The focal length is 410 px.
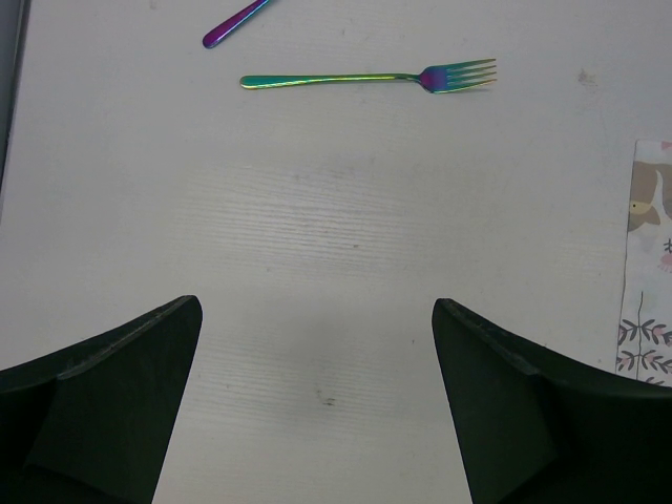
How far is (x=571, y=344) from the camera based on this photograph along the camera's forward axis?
345 millimetres

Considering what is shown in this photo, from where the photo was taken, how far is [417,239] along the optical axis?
1.130 ft

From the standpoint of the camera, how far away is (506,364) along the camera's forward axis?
3.41 inches

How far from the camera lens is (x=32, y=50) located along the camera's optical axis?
33.9 centimetres

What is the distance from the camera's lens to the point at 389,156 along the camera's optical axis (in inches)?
13.63

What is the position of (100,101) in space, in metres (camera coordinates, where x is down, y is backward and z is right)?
(-0.132, -0.340, -0.194)

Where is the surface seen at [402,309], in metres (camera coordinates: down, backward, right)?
(0.042, -0.342, 0.059)

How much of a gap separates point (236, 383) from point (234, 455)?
0.058 m

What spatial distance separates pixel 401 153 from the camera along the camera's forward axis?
0.347 m

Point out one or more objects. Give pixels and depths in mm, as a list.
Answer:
- iridescent fork (368, 78): 347 mm

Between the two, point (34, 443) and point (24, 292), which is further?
point (24, 292)

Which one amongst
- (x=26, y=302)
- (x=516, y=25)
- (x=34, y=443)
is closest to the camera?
(x=34, y=443)

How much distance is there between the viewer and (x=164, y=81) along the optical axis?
1.122 feet

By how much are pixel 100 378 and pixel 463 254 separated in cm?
30.6

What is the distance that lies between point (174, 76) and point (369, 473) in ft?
1.208

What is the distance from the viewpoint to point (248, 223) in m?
0.340

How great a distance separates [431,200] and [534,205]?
9.0 cm

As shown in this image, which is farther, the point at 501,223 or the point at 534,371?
the point at 501,223
